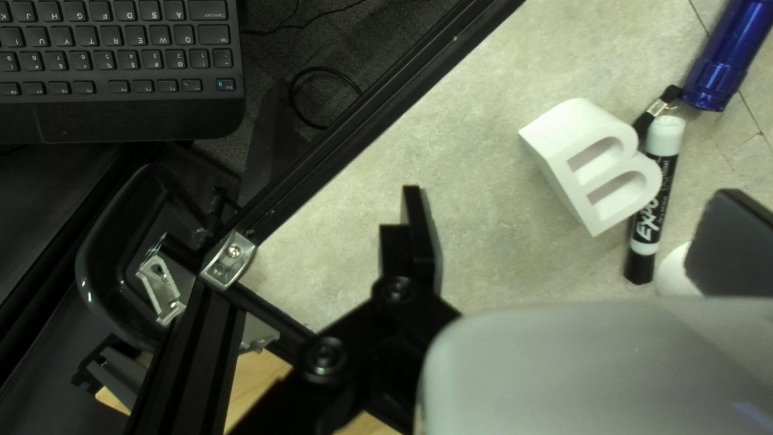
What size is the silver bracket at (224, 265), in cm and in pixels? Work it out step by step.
Real size ~ 3.8 cm
Opposite edges: (210, 283), (246, 238)
Apparent size = sqrt((246 - 210)**2 + (283 - 238)**2) = 58 px
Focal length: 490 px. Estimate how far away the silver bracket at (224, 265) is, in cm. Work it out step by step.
Distance = focal length * real size / apparent size = 490 * 3.8 / 58 = 32.1 cm
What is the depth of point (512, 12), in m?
0.254
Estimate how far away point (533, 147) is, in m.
0.269
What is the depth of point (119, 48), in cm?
40.5
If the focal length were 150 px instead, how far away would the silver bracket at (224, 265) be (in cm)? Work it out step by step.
Distance = focal length * real size / apparent size = 150 * 3.8 / 58 = 9.8 cm
